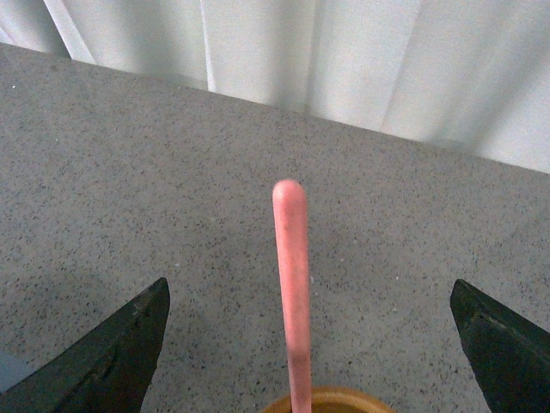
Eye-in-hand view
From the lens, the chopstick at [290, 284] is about 3.6 inches away.
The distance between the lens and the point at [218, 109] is 16.0 inches.
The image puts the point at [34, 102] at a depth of 15.9 inches.
